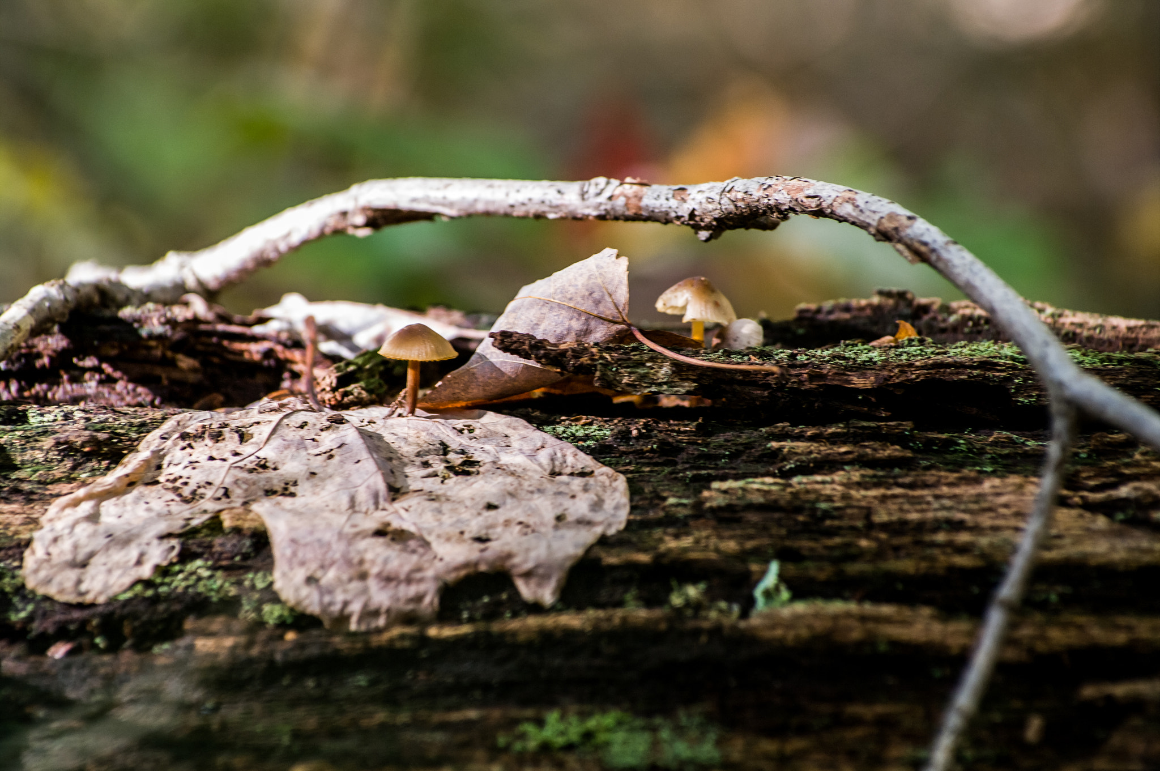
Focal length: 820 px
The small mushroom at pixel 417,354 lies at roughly 15.4cm from the camera.
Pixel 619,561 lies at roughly 11.0cm from the camera.
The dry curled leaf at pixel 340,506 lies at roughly 11.7cm from the camera.
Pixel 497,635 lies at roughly 10.4cm from the camera.
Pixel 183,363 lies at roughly 18.6cm from the camera.
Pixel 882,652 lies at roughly 10.0cm from the camera.
